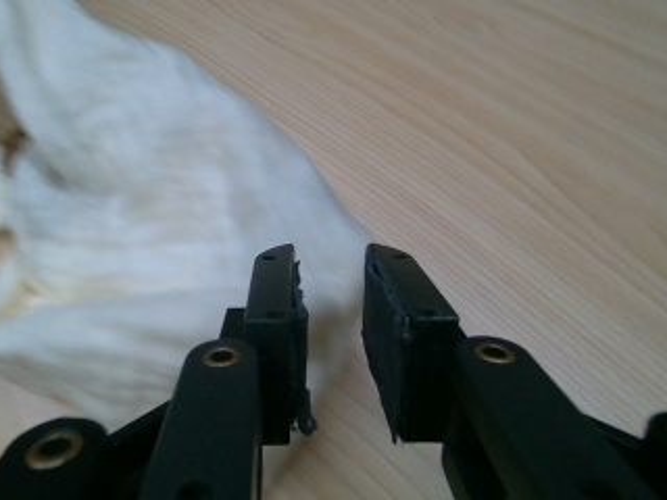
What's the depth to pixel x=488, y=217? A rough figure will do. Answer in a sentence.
Pixel x=488, y=217 has a depth from the camera of 19 centimeters.
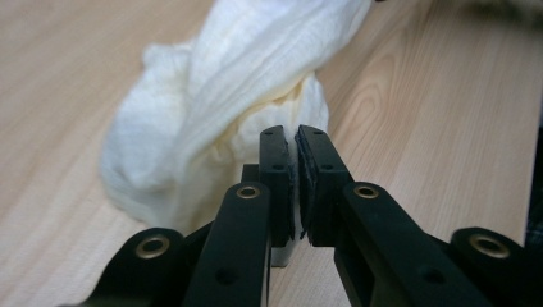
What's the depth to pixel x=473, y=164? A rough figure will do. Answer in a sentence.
Pixel x=473, y=164 has a depth from the camera of 18 centimeters.
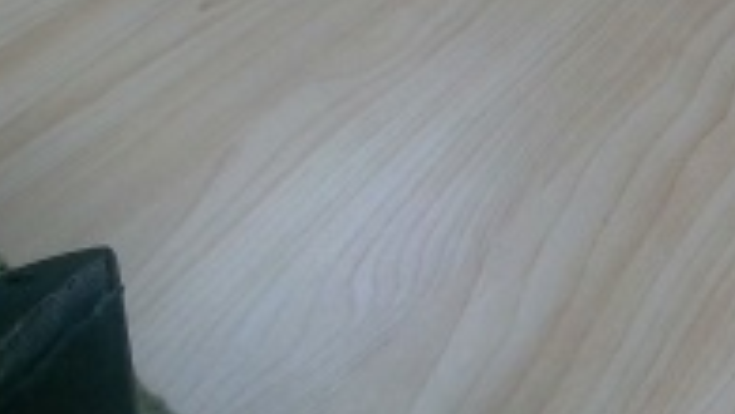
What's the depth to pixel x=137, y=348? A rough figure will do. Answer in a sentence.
Pixel x=137, y=348 has a depth from the camera of 26 centimeters.
